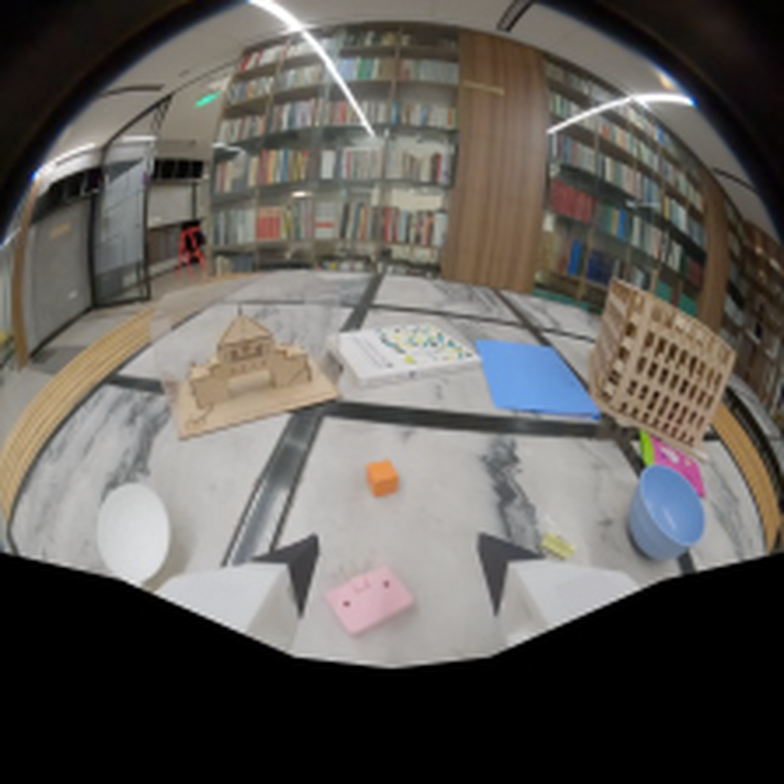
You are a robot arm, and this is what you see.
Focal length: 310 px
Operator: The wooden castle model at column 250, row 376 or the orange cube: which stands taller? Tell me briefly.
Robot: The wooden castle model is taller.
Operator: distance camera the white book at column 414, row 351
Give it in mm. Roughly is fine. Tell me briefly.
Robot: I'd say 638 mm.
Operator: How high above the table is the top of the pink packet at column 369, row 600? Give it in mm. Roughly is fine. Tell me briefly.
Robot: Its top is 24 mm up.
